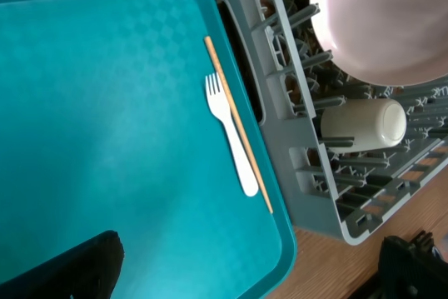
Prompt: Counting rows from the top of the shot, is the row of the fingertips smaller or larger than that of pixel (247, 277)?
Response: Smaller.

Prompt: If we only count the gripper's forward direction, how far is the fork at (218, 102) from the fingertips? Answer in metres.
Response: 0.246 metres.

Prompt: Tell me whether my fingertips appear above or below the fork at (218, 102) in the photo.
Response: Below.

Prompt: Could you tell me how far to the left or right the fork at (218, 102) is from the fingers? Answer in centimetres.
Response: Left by 3.9 centimetres.

